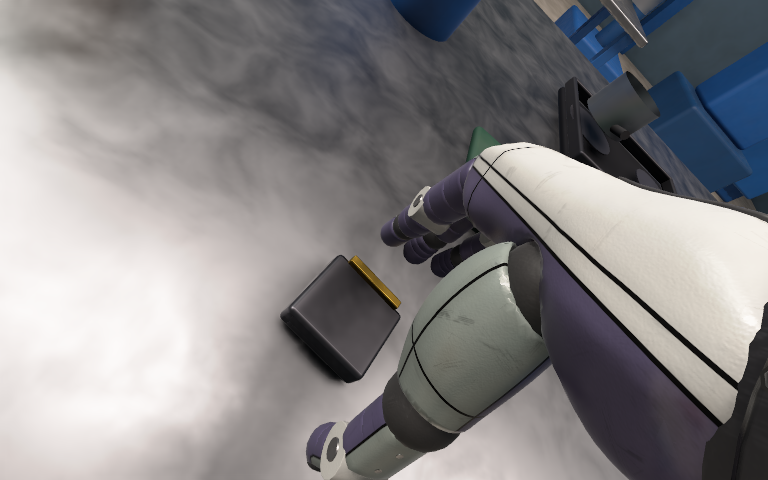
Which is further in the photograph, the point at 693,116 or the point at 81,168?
the point at 693,116

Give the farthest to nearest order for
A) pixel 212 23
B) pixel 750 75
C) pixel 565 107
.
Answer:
pixel 750 75 → pixel 565 107 → pixel 212 23

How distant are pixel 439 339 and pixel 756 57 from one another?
5.80 metres

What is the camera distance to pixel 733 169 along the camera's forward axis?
4.39m

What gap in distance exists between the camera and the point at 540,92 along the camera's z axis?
0.61 m

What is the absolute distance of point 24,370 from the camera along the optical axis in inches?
5.62

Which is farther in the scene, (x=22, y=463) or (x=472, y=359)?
(x=22, y=463)

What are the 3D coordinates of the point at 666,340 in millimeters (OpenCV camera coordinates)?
(37, 13, 51)

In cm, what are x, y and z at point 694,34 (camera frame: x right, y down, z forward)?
(486.4, -321.9, 612.0)

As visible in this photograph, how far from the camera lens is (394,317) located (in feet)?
0.76

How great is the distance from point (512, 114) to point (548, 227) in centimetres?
47.5

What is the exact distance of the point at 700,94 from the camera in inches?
171.83

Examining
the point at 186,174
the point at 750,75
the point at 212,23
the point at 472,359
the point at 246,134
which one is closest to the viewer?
the point at 472,359

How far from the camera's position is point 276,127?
0.866ft

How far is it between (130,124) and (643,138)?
991 mm

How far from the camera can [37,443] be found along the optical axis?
137 millimetres

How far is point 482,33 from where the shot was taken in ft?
1.88

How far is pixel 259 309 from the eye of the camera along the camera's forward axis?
0.20 meters

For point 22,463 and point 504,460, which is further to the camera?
point 504,460

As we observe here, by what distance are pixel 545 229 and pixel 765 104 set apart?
5.73 m

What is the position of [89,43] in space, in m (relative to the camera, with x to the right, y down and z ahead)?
(-0.160, -0.107, 0.213)

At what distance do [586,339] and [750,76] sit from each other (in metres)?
5.60

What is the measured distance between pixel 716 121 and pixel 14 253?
5.77 m
